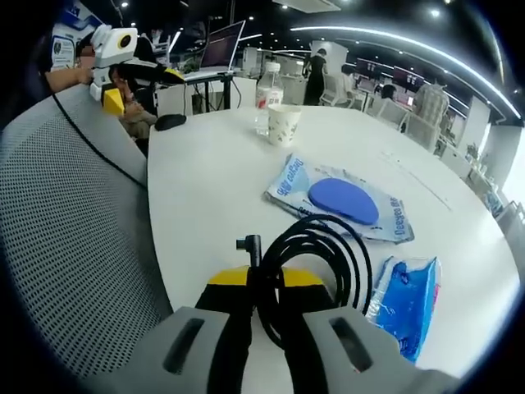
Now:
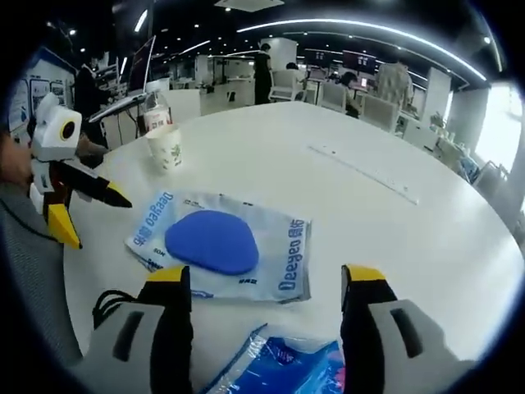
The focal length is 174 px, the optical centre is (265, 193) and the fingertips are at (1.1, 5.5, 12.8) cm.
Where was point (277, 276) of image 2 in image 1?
[392, 227]
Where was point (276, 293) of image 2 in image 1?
[394, 236]
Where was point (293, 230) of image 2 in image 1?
[393, 202]
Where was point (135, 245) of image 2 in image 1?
[280, 195]
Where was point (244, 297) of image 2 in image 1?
[375, 237]
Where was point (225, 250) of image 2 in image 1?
[359, 207]
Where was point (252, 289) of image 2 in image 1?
[380, 232]
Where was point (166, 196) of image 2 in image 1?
[298, 162]
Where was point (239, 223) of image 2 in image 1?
[362, 191]
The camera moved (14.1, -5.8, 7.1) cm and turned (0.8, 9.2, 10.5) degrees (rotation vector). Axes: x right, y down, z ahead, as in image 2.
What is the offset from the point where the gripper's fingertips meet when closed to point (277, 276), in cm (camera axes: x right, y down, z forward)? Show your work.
Same point in image 1: (392, 227)
Lens distortion: too large to triangulate
Depth ≈ 15.0 cm
Right of the camera ≈ 1.2 cm
Down from the camera ≈ 7.8 cm
Offset = (right, down, depth) - fingertips = (1.2, 7.8, 15.0) - (1.1, 5.5, 12.8) = (0.1, 2.3, 2.2) cm
Between the fingers? no
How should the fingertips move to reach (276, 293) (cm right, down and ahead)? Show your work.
Same point in image 1: (394, 236)
Lens distortion: too large to triangulate
Depth ≈ 13.6 cm
Right of the camera ≈ 1.0 cm
Down from the camera ≈ 8.9 cm
Offset = (right, down, depth) - fingertips = (1.0, 8.9, 13.6) - (1.1, 5.5, 12.8) = (-0.1, 3.4, 0.8) cm
Between the fingers? no
